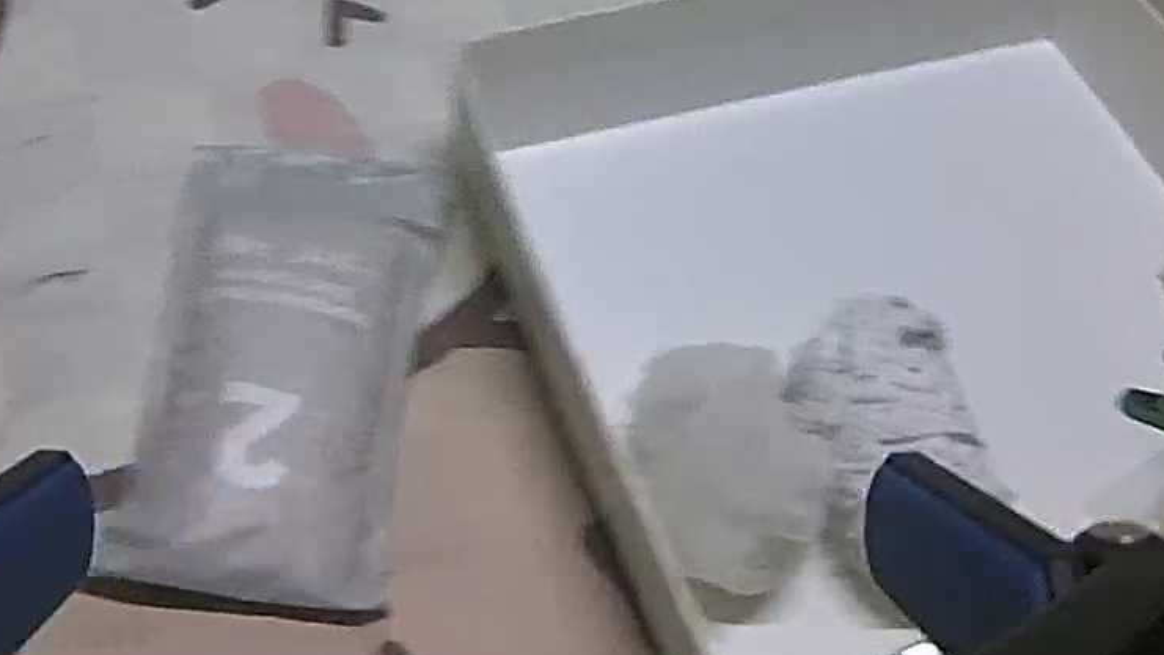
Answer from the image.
[request] Width of the grey pouch @ (266,443) greater than 1in?
1) No
2) Yes
[reply] 2
[request] Not the pixel distance, the real one: how far is the grey pouch @ (266,443) from the white box @ (982,139)?
1) 7.1in
2) 11.4in
[reply] 2
[request] What's the z-distance of the white box from the camera?
1) 6.5in
2) 4.1in
3) 10.3in
4) 16.5in
[reply] 4
